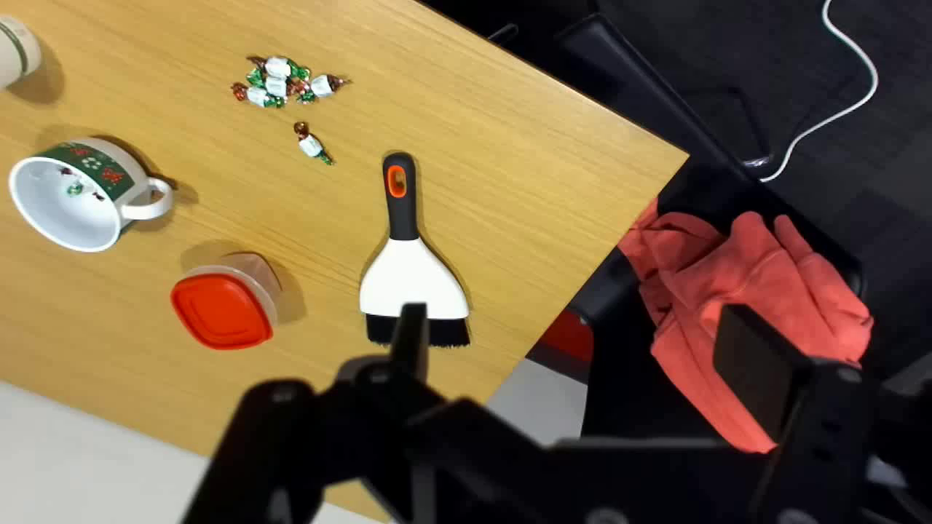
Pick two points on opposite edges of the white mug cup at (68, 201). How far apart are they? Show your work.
Physical span ≈ 14.9 cm
Endpoints: (30, 225), (137, 160)
Apparent span = √((137 − 30)² + (225 − 160)²) = 125 px
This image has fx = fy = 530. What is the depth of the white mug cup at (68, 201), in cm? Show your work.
Distance from the camera = focal length × physical span / apparent span = 530 × 14.9 / 125 = 63.2 cm
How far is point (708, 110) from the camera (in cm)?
130.3
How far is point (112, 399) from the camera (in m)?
0.944
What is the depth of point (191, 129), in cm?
61.8
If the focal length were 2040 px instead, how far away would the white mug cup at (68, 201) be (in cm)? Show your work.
Distance from the camera = focal length × physical span / apparent span = 2040 × 14.9 / 125 = 243.2 cm
